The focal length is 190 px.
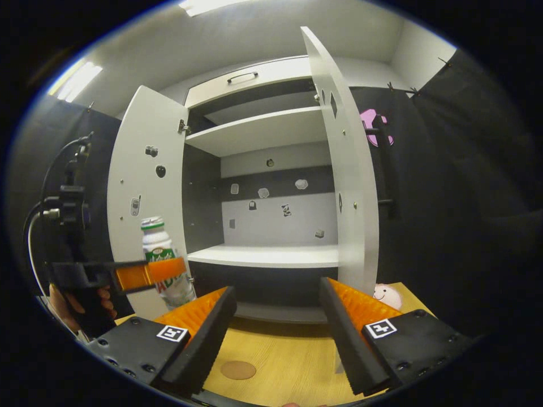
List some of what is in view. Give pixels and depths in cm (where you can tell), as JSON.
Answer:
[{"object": "wooden floor", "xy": [283, 367]}, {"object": "small pink toy", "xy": [387, 294], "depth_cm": 47.0}]

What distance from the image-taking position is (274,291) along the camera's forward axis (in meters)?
0.655

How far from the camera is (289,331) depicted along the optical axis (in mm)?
497

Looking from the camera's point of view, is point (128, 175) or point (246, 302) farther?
point (246, 302)

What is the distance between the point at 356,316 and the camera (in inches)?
3.17

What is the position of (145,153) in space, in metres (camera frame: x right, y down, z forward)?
(-0.359, -0.164, 0.405)

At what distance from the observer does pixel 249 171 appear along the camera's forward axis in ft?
2.687

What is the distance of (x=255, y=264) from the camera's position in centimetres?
49.4

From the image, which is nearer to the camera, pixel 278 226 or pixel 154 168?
pixel 154 168

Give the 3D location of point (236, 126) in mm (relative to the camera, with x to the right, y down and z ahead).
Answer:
(-110, -278, 519)

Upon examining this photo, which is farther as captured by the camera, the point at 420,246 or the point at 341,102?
the point at 420,246

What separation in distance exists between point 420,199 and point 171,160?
1.143 meters

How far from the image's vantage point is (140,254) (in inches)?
14.59

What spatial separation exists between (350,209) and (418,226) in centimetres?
83.3

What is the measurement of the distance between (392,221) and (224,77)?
1.071 metres

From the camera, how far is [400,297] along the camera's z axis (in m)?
0.449

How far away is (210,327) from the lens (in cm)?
7.8

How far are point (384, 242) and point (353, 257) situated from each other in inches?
28.88
